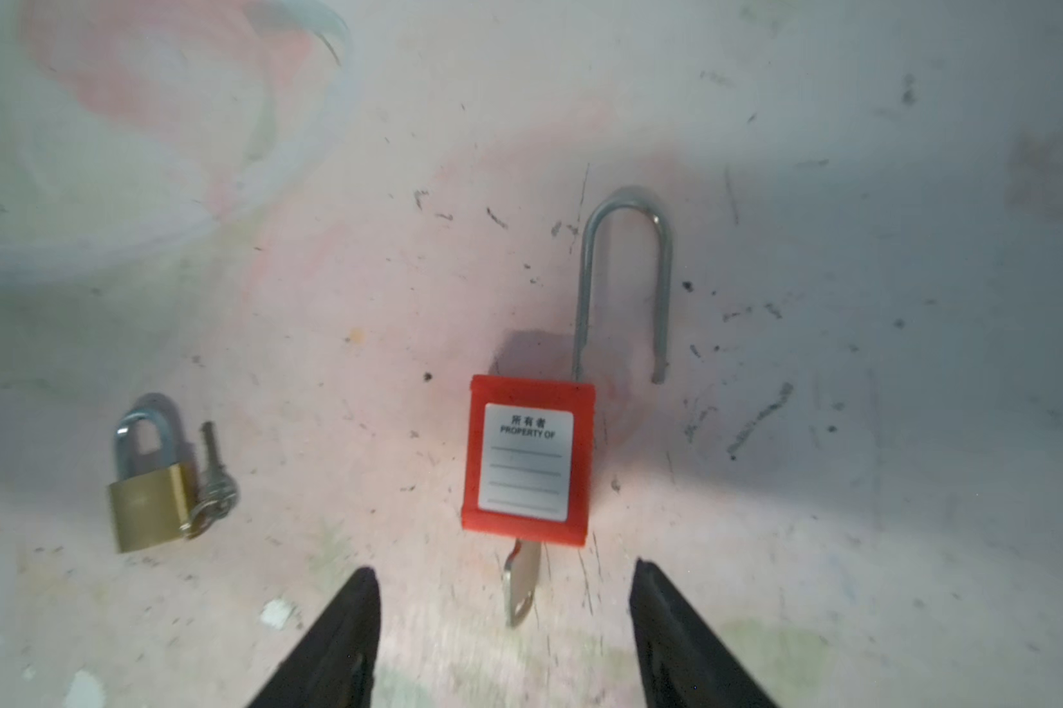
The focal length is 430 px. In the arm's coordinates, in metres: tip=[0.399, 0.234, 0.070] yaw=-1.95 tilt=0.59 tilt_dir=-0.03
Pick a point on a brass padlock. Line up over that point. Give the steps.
Brass padlock: pixel (152, 497)
Spot straight below the gripper: (523, 529)
Offset right in the picture ≈ -0.150 m
Offset up in the picture ≈ -0.001 m
Picture right, in the arm's axes = (cos(yaw), sin(yaw)) = (cos(-1.95), sin(-1.95)) = (-0.370, -0.929)
Picture up, in the arm's axes = (-sin(yaw), cos(yaw)) = (0.929, -0.370)
Move = offset right × picture right + offset up × picture up = -0.150 × (-0.370, -0.929) + (-0.001) × (0.929, -0.370) = (0.055, 0.140) m
Goal = tip + move = (0.399, 0.234) + (0.055, 0.140) = (0.454, 0.374) m
Length of the move = √(0.055² + 0.140²) = 0.150 m
Lined up before the move (within 0.02 m)? 0.150 ≥ 0.02, so no
